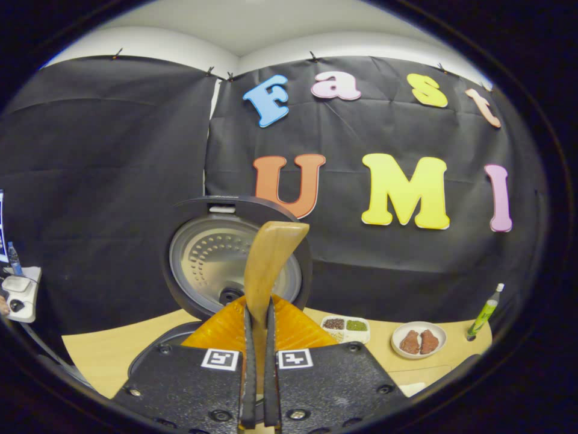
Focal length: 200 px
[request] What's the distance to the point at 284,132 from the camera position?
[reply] 78.8 centimeters
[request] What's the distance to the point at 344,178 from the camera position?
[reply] 69.9 centimeters
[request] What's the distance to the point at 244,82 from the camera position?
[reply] 86.0 centimeters
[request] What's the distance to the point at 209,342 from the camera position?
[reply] 6.8 centimeters
